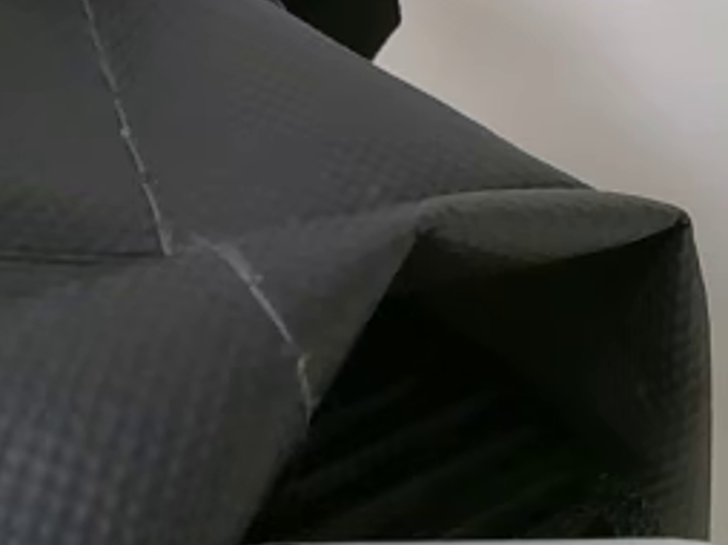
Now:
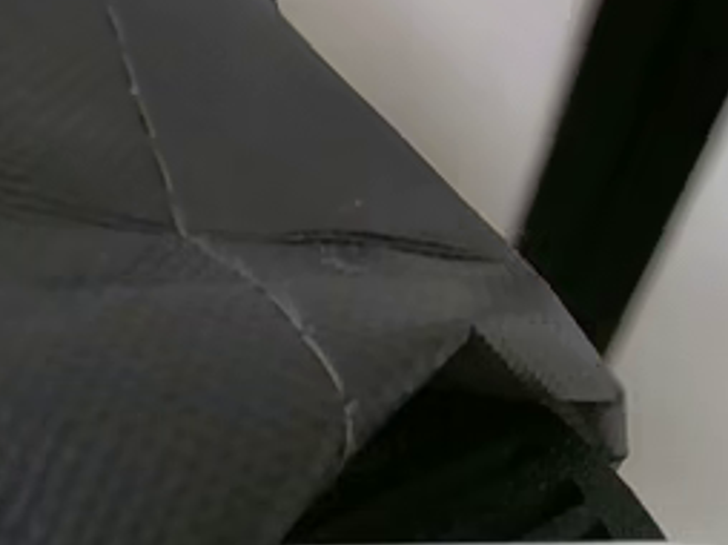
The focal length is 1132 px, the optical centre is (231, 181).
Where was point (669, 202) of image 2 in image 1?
out of view
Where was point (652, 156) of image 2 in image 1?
out of view
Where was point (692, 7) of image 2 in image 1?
out of view
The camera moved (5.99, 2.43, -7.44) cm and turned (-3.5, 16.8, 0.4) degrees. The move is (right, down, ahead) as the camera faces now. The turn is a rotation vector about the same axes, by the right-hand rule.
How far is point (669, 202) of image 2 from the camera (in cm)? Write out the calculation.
Match in image 1: out of view, so can't triangulate
Depth by eye: about 28.4 cm
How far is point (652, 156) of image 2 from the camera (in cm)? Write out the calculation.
Match in image 1: out of view, so can't triangulate
Depth by eye: about 28.1 cm
